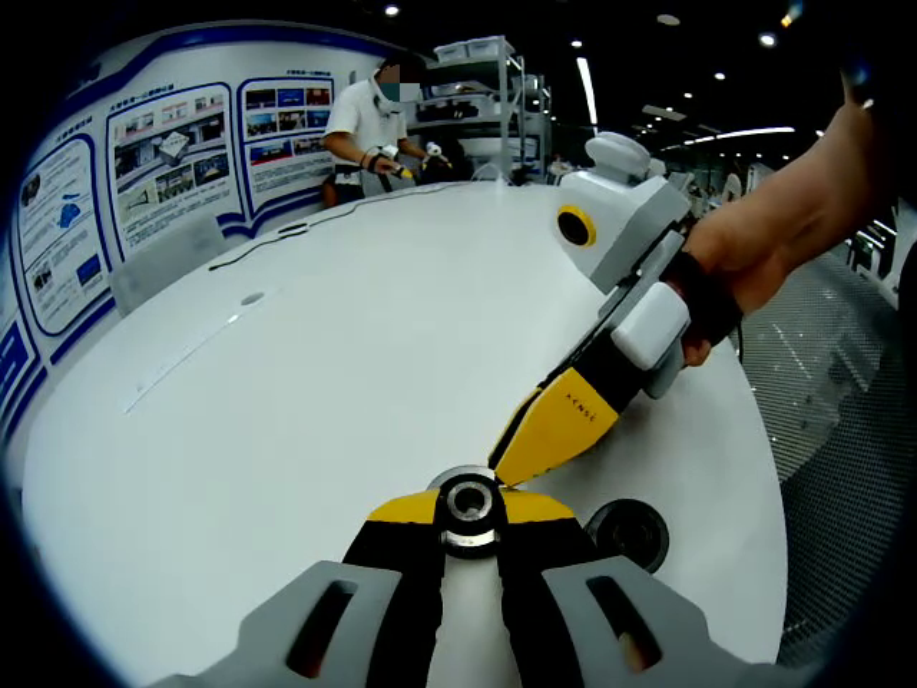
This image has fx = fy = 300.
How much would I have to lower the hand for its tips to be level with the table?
3 cm
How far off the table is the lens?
14 cm
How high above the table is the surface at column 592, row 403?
6 cm
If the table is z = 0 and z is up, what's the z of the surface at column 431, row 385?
0 cm
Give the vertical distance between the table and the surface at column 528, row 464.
4 cm
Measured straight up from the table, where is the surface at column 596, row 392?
6 cm
